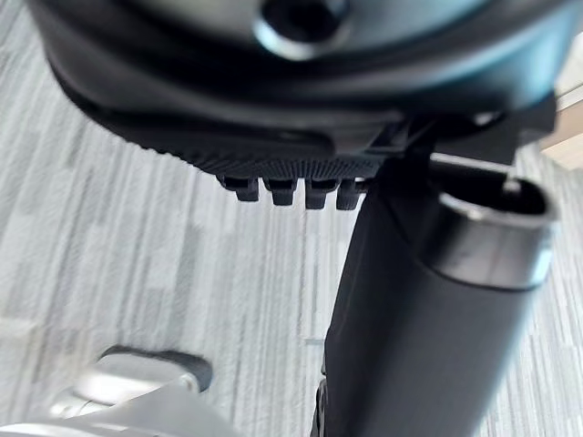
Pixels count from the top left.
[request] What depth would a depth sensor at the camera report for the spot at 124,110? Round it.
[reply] 5 cm
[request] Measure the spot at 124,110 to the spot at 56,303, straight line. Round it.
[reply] 61 cm
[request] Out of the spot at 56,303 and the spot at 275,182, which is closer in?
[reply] the spot at 275,182
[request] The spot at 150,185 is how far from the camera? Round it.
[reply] 57 cm
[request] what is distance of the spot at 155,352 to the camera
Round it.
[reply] 51 cm
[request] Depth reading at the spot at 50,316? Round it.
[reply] 47 cm
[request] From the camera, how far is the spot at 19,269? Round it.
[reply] 47 cm
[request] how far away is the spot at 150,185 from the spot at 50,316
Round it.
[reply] 29 cm
